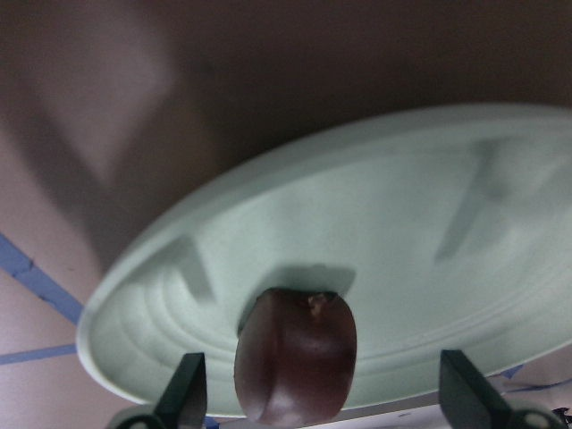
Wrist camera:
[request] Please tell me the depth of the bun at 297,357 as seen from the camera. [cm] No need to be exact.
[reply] 14 cm
